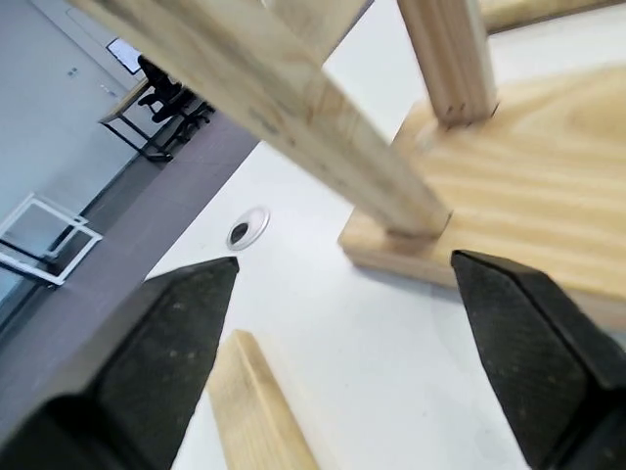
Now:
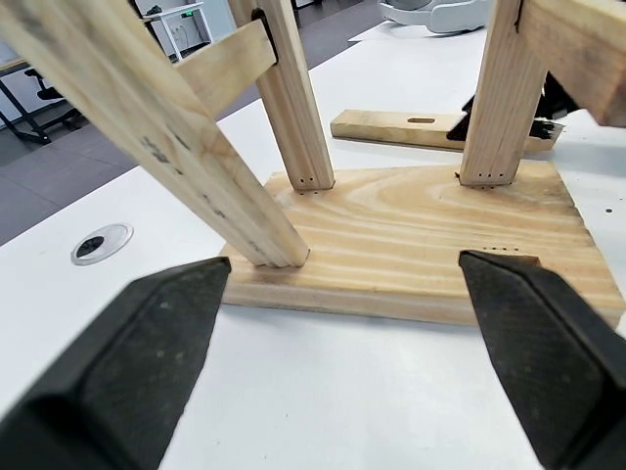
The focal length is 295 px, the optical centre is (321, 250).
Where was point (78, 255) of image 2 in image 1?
[232, 242]
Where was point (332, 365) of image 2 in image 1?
hidden
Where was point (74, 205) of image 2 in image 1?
[214, 201]
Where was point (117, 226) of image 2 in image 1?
[255, 211]
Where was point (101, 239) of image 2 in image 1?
[245, 225]
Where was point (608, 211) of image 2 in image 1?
out of view
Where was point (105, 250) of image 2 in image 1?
[251, 234]
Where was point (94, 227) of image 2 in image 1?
[236, 216]
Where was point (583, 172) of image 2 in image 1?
out of view
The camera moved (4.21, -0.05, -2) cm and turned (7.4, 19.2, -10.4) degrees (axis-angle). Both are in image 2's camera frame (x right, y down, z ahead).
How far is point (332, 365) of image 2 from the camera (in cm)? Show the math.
Same point in image 1: hidden, so can't triangulate
Estimated depth ≈ 18.0 cm
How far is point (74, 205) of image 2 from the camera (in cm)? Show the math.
Same point in image 1: (214, 201)
Lens distortion: small
Without the rotation = (214, 201) rotated by (-7.4, -19.2, 10.4) degrees = (95, 202)
Parallax in x = 95 - 74 = 21 px
Pixels from centre = 95 - 321 = -226 px
Depth = (focal length × move right - pixels from centre × move ahead) / parallax = (295 × 4.21 - (-226) × (-2)) / 21 = (1241.95 - 452) / 21 = 789.95 / 21 = 37.6 cm
